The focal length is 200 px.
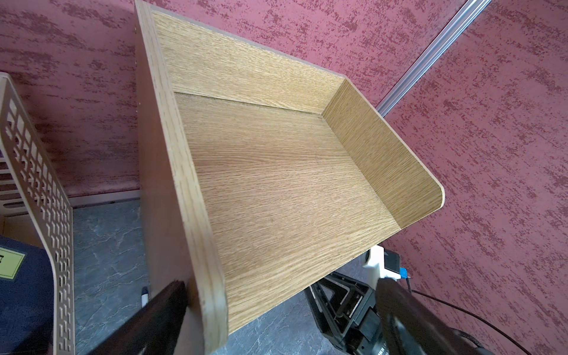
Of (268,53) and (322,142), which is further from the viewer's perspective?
(322,142)

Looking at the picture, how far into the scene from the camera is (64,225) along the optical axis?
13.13 inches

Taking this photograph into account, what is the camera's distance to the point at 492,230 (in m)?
0.54

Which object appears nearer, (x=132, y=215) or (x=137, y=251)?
(x=137, y=251)

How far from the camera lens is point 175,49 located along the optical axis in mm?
213

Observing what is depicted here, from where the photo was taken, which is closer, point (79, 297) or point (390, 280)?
point (390, 280)

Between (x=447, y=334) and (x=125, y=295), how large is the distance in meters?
0.48

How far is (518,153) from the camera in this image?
49.3 centimetres

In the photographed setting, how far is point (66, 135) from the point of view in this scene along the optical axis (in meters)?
0.33

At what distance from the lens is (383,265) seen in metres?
0.29

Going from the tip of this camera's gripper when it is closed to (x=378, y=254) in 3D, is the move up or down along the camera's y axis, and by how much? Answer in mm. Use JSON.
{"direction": "down", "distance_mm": 61}

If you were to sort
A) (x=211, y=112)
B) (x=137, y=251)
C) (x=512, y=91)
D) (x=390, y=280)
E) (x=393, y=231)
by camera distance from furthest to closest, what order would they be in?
(x=512, y=91)
(x=137, y=251)
(x=393, y=231)
(x=211, y=112)
(x=390, y=280)

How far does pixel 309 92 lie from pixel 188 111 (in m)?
0.20

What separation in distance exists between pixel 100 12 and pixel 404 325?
1.268 ft

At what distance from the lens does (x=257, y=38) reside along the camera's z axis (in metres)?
0.34

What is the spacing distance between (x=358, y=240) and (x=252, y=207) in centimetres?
14.2

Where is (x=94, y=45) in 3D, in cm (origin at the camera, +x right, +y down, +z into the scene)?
(-24.1, -15.8, 25.6)

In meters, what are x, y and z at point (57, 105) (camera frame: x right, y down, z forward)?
(-0.326, -0.097, 0.288)

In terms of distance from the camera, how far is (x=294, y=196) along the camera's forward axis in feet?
0.79

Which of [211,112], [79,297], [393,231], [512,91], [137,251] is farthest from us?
[512,91]

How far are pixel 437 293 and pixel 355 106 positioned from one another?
67.7 centimetres

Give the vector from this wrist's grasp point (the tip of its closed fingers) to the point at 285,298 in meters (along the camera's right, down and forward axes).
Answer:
(0.003, 0.045, 0.071)

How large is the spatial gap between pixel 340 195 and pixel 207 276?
23.6 cm

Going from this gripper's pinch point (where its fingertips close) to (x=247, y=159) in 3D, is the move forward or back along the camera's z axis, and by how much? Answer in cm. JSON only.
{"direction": "forward", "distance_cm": 14.5}

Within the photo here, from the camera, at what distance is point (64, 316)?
279mm

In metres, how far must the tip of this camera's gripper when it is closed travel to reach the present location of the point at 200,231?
0.05

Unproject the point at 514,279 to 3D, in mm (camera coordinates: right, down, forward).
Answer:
(603, 250, 515)
